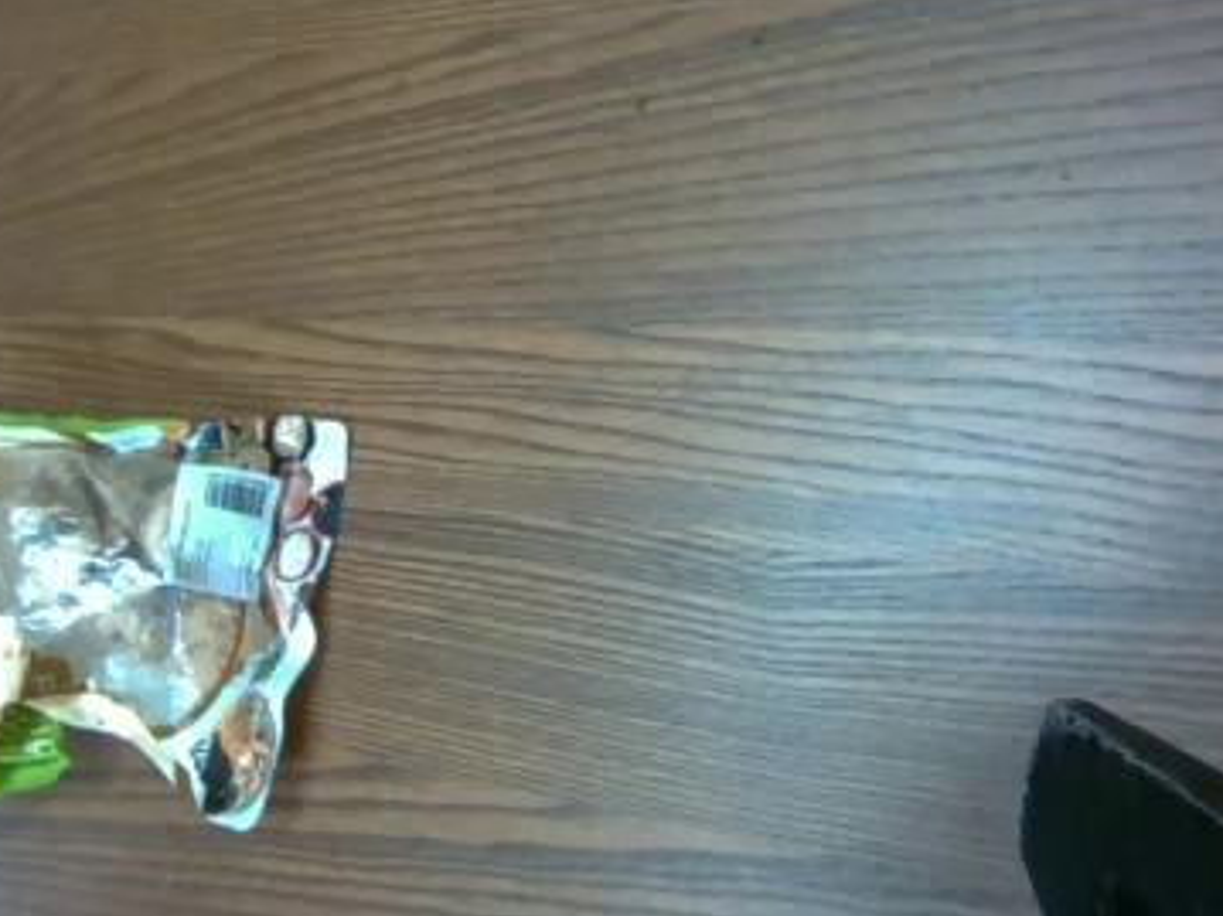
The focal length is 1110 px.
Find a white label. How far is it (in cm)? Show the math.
Position in the image: (226, 495)
Edges: (209, 591), (232, 467)
Span in pixels = √((232 − 209)² + (591 − 467)²) = 126 px
Real span ≈ 4.9 cm
Depth = focal length × real span / span in pixels = 1110 × 4.9 / 126 = 43.2 cm
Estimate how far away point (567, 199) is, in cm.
41.3
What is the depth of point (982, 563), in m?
0.332
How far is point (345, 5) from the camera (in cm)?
47.4
